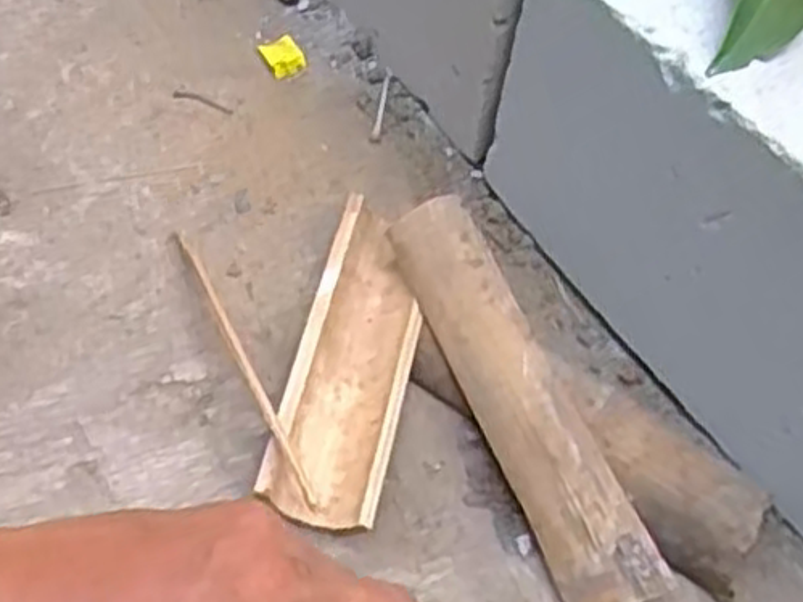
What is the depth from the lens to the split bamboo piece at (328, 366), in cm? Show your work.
Edges: (386, 223), (296, 522)
Physical size parallel to the image plane ≈ 17.7 cm
Size in pixels = √((386 − 296)² + (522 − 223)²) = 312 px
Focal length ≈ 1020 px
Distance = focal length × physical size ÷ size in pixels = 1020 × 17.7 ÷ 312 = 57.9 cm
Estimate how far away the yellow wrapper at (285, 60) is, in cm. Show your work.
Edges: (272, 40), (296, 76)
Physical size parallel to the image plane ≈ 3.1 cm
Size in pixels = √((296 − 272)² + (76 − 40)²) = 43 px
Distance = focal length × physical size ÷ size in pixels = 1020 × 3.1 ÷ 43 = 73.5 cm
